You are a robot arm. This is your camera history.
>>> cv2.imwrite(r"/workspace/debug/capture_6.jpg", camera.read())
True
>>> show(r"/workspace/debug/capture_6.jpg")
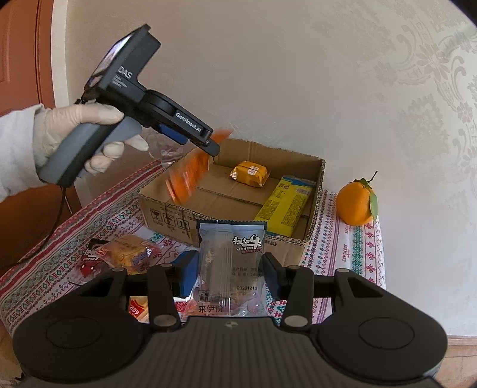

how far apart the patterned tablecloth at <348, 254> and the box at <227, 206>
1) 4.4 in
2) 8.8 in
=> 2)
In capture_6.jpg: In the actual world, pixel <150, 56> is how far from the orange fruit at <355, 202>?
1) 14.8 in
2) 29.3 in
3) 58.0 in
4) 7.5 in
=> 1)
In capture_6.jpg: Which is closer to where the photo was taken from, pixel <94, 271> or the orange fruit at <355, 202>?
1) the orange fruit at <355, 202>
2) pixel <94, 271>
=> 2)
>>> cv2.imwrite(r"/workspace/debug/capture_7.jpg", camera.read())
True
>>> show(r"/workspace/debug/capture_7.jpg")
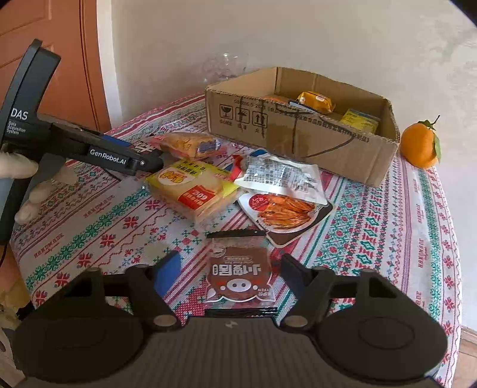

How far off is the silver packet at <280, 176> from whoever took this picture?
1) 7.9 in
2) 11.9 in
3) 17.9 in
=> 1)
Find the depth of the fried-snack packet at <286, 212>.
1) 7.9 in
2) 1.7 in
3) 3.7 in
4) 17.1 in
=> 1)
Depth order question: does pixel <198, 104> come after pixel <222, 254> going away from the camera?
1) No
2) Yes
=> 2)
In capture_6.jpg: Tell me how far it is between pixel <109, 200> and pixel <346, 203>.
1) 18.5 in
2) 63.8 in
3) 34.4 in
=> 1)
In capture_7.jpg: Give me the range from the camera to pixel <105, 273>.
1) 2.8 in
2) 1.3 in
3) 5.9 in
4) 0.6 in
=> 3)
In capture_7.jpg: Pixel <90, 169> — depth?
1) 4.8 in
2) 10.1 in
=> 2)
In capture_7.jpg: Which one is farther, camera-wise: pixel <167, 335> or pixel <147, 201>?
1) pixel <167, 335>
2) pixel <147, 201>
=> 2)
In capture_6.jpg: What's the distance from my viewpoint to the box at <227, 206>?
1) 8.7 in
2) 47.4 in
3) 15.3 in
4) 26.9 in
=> 3)
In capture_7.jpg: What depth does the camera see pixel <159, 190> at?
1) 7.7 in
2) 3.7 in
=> 1)
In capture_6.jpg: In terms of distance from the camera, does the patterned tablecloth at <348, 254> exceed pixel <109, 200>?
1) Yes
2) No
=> 2)
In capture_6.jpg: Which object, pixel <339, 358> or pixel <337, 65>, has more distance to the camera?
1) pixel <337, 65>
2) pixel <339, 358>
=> 1)
